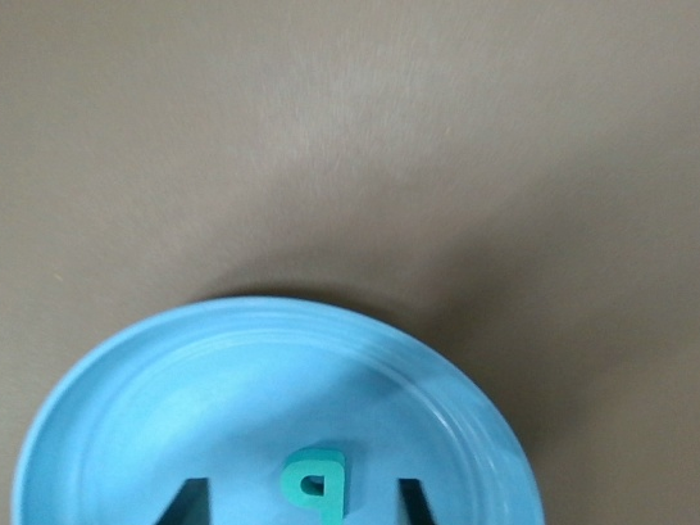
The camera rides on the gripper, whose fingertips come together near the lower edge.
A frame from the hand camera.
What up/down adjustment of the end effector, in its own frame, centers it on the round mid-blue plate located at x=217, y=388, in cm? Shift 3.1cm up to line up.
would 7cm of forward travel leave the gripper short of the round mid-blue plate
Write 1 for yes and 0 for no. 0
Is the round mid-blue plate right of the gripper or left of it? Going by the photo, left.
